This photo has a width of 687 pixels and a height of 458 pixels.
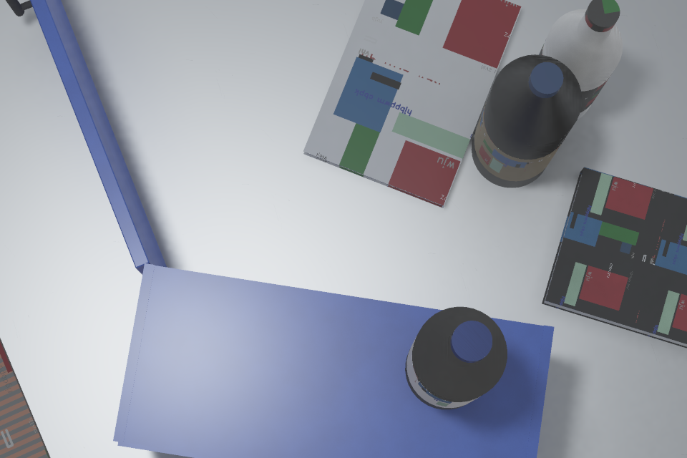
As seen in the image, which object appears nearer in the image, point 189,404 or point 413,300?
point 189,404

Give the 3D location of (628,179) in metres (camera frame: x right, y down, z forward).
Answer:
(0.317, -0.055, 1.708)

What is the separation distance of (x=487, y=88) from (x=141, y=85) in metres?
0.387

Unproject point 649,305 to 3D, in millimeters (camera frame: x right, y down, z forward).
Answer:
(329, 83, 1655)

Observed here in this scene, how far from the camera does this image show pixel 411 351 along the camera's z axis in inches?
50.93

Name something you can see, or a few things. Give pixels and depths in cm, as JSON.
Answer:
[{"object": "bottle", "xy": [525, 120], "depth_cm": 145.5}]

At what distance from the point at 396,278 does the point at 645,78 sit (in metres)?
0.361

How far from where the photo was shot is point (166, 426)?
1.424m

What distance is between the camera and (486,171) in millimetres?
1675

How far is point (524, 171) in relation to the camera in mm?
1614

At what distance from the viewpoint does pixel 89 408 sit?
1.669 metres

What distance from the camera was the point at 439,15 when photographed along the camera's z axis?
172.2 centimetres

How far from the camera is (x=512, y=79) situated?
145.6cm

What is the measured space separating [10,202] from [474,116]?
523 mm

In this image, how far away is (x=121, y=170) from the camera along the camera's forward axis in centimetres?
158.2

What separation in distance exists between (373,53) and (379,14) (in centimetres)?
4.5

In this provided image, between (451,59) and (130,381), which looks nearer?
(130,381)

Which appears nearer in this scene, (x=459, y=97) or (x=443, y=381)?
(x=443, y=381)
